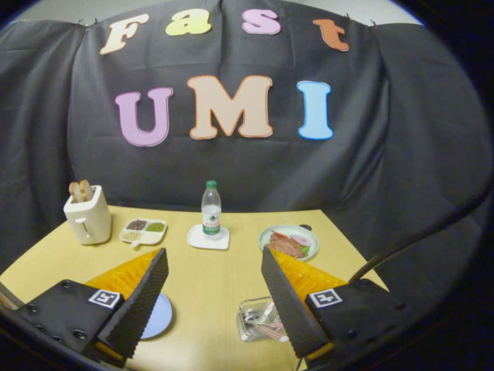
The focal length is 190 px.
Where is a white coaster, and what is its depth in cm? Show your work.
Pixel: (198, 239)
Endpoints: (187, 235), (229, 238)
Span in pixels = sqrt((229 - 187)^2 + (238 - 235)^2) = 42 px
Real span: about 14.4 cm
Depth = focal length * real span / span in pixels = 190 * 14.4 / 42 = 65.1 cm
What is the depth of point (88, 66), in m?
0.692
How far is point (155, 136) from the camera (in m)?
0.794
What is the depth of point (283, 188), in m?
0.817
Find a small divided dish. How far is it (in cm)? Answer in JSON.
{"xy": [144, 230], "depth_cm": 63.0}
